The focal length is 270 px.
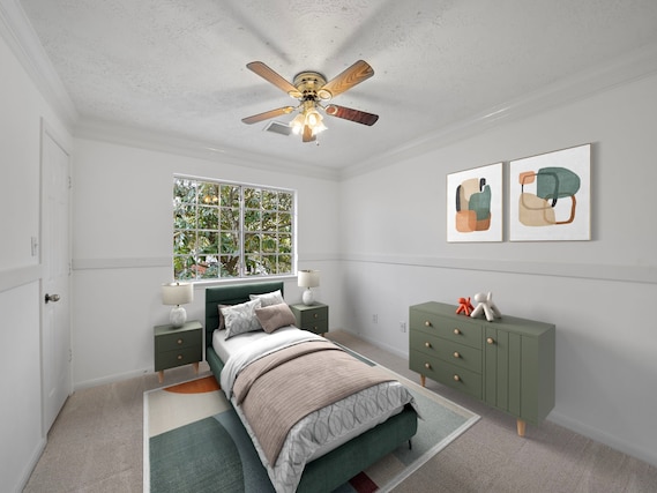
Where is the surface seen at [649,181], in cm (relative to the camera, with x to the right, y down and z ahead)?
(220, -45, 196)

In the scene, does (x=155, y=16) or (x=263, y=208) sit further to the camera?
(x=263, y=208)

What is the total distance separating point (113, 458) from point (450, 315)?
288 cm

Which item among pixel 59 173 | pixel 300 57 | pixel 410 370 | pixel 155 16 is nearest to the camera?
pixel 155 16

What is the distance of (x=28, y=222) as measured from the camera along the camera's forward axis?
1.69m

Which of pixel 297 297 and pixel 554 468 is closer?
pixel 554 468

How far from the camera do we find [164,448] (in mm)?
1906

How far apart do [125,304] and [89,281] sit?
0.41 m

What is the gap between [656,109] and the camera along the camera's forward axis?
6.34 ft

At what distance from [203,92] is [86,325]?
8.54 ft

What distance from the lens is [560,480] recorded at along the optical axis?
178cm

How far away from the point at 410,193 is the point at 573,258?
68.9 inches

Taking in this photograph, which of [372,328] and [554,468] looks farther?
[372,328]

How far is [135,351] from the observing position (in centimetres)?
291

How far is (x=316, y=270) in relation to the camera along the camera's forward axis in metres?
4.20

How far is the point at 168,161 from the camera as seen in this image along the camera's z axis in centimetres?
313

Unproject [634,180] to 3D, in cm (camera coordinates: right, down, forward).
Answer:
(216, -47, 202)

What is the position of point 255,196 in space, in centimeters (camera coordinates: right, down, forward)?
(-109, -74, 396)

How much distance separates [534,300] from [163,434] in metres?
3.30

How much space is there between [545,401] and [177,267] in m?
3.89

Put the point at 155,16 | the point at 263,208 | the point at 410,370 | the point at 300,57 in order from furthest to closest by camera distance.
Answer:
the point at 263,208
the point at 410,370
the point at 300,57
the point at 155,16

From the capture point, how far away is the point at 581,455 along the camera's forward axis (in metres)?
2.00

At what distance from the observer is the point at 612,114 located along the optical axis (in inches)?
82.3
